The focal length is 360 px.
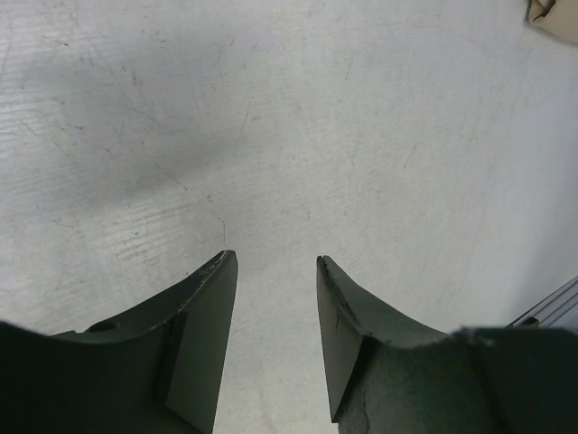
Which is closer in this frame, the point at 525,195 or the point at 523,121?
the point at 523,121

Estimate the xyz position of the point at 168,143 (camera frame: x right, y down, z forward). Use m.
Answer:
(-0.069, -0.045, 0.206)

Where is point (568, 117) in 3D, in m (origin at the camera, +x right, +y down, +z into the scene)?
(0.342, -0.125, 0.422)

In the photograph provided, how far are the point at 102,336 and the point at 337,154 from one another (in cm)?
23.0

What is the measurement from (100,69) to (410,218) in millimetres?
271

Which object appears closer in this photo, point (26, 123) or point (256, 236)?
point (26, 123)

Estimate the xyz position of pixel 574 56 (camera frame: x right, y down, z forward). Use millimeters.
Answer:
(324, -184, 391)

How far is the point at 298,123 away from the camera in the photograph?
9.66 inches

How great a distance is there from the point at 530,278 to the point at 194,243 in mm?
487

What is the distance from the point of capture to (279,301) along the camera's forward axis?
0.283 meters

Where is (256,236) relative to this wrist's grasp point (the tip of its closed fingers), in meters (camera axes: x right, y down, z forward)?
(-0.016, -0.006, 0.106)

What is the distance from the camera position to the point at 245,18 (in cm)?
20.7

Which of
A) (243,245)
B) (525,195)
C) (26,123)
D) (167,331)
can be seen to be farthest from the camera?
(525,195)

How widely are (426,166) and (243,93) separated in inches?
7.41

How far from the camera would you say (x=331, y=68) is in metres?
0.245

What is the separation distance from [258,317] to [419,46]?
0.249 meters

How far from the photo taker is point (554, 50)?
36.8 cm

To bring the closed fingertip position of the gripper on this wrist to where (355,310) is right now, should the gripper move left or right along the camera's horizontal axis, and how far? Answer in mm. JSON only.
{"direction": "right", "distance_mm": 22}

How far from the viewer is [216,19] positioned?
20.0 centimetres

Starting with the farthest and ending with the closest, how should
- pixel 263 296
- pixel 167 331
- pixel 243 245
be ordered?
pixel 263 296
pixel 243 245
pixel 167 331

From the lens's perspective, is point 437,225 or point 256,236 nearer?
point 256,236

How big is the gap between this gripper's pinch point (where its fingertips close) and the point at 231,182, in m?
0.099

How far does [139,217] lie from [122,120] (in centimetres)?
5.6

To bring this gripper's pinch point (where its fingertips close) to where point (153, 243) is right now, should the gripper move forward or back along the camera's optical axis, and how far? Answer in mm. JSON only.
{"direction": "forward", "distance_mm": 70}

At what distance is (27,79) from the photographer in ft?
0.546

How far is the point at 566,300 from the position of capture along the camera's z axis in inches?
23.04

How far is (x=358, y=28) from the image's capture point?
0.246m
